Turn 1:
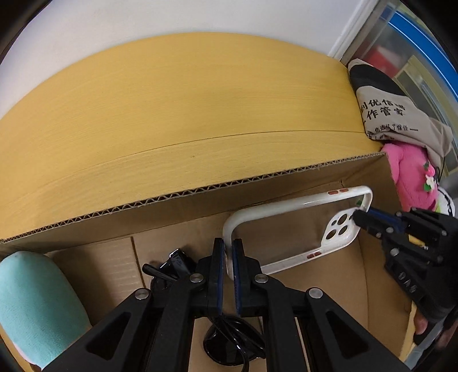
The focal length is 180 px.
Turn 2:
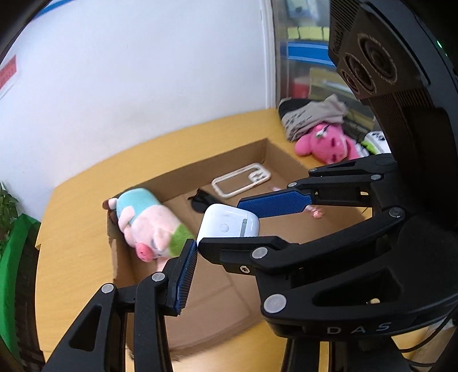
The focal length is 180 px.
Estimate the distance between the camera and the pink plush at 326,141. 46 cm
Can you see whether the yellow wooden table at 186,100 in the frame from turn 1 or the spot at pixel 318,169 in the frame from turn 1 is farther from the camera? The yellow wooden table at 186,100 in the frame from turn 1
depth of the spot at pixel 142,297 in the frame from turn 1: 6 cm
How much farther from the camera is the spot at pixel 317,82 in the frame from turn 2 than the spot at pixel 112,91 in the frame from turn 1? 50 cm
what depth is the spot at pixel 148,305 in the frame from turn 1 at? 6 cm
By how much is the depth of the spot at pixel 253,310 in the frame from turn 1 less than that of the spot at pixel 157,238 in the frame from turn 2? 19 cm
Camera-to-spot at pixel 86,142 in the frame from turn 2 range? 59 cm
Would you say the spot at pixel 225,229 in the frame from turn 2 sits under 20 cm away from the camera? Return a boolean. True
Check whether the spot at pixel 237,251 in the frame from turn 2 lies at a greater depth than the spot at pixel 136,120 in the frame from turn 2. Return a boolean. False
